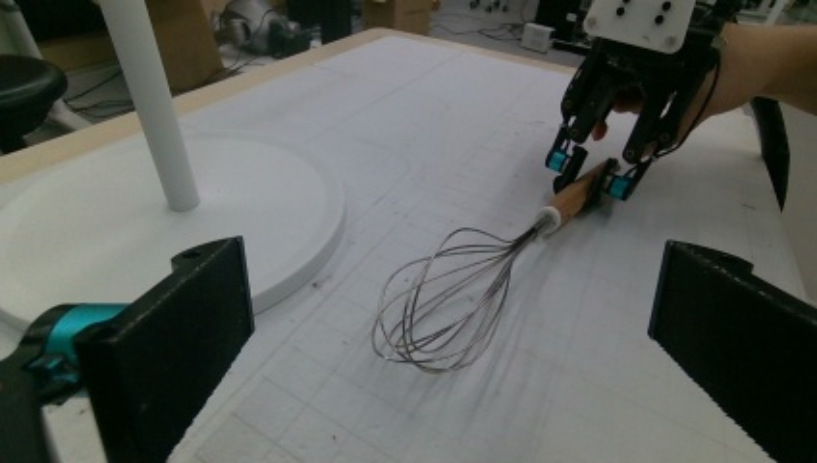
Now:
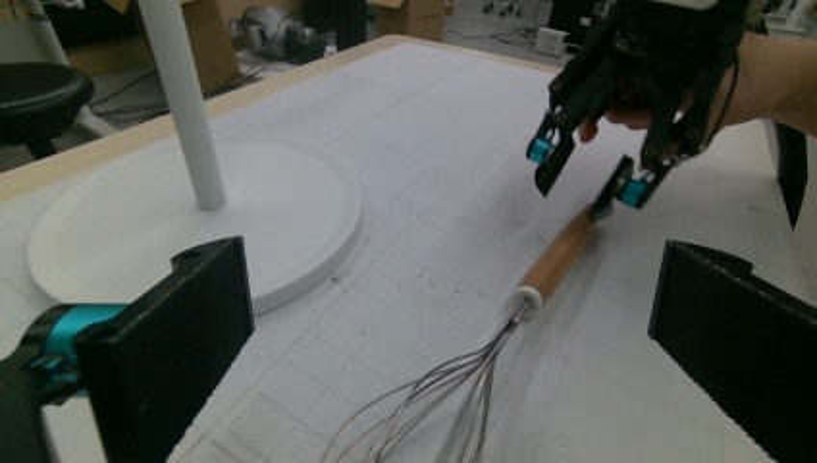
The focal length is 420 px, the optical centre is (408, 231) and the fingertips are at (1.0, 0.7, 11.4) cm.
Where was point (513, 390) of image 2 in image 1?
[505, 403]
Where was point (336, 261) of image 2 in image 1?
[317, 265]
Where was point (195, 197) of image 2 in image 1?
[165, 198]
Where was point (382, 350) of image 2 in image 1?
[366, 361]
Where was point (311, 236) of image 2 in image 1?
[290, 238]
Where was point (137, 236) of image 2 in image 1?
[101, 240]
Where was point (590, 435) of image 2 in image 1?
[587, 450]
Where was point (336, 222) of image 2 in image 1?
[317, 223]
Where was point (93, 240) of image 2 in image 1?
[51, 245]
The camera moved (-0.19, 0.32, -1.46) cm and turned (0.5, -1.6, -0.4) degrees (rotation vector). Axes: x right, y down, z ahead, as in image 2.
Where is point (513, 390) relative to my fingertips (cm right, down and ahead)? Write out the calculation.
Same point in image 1: (505, 403)
Lens distortion: small
Without the rotation = (505, 403) rotated by (-0.5, 1.6, 0.4) degrees = (517, 409)
Shift in y = 409 - 390 = 19 px
Pixels from centre = 409 - 231 = 178 px
Depth = (focal length * move down - pixels from centre * move ahead) / shift = (420 * 0.32 - 178 * (-1.46)) / 19 = (134.4 - (-259.88)) / 19 = 394.28 / 19 = 20.8 cm
Right of the camera = (x - centre x) * depth / focal length = (513 - 408) * 20.8 / 420 = 5.2 cm
Down from the camera = (y - centre y) * depth / focal length = (390 - 231) * 20.8 / 420 = 7.9 cm
From the fingertips = (right, down, depth) - fingertips = (5.2, 7.9, 20.8) - (1.0, 0.7, 11.4) = (4.2, 7.2, 9.4) cm
Would closing now pinch that exact spot? no
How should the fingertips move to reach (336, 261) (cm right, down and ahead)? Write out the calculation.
Same point in image 1: (317, 265)
Lens distortion: small
Without the rotation = (317, 265) rotated by (-0.5, 1.6, 0.4) degrees = (329, 268)
Shift in x = 329 - 336 = -7 px, too small to triangulate
Depth by eye ≈ 26.2 cm
Right of the camera = (x - centre x) * depth / focal length = (336 - 408) * 26.2 / 420 = -4.5 cm
Down from the camera = (y - centre y) * depth / focal length = (261 - 231) * 26.2 / 420 = 1.9 cm
From the fingertips = (right, down, depth) - fingertips = (-4.5, 1.9, 26.2) - (1.0, 0.7, 11.4) = (-5.5, 1.2, 14.8) cm
Would closing now pinch that exact spot? no
